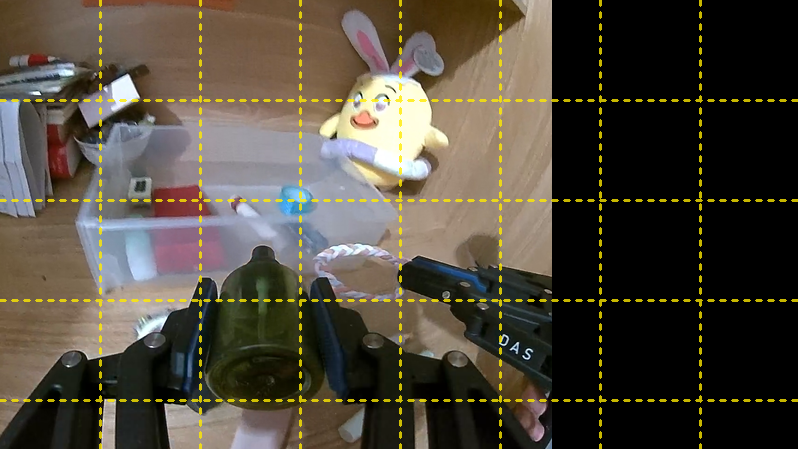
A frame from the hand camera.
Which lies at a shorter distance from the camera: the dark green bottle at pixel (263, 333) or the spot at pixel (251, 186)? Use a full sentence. Out of the dark green bottle at pixel (263, 333) and the spot at pixel (251, 186), closest to the camera is the dark green bottle at pixel (263, 333).
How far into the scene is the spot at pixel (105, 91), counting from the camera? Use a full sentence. The camera sees the spot at pixel (105, 91) at a depth of 262 mm.
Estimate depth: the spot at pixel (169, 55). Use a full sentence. In camera coordinates, the spot at pixel (169, 55) has a depth of 322 mm.
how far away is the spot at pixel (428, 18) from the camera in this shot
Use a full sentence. The range from the camera to the spot at pixel (428, 18) is 348 mm.
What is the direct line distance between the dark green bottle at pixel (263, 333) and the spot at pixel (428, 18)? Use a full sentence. The Euclidean distance from the dark green bottle at pixel (263, 333) to the spot at pixel (428, 18) measures 537 mm.
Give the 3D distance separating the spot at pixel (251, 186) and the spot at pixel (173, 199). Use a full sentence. Going straight from the spot at pixel (251, 186) to the spot at pixel (173, 199) covers 108 mm.
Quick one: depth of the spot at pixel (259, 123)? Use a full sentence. The spot at pixel (259, 123) has a depth from the camera of 440 mm.
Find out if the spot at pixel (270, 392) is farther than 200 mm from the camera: No.
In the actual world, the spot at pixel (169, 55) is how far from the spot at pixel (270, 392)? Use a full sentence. Measured point to point, the spot at pixel (169, 55) and the spot at pixel (270, 392) are 397 mm apart.
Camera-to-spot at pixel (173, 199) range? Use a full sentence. The camera sees the spot at pixel (173, 199) at a depth of 292 mm.
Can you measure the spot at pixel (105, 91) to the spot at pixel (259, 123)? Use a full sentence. The spot at pixel (259, 123) lies at a distance from the spot at pixel (105, 91) of about 247 mm.
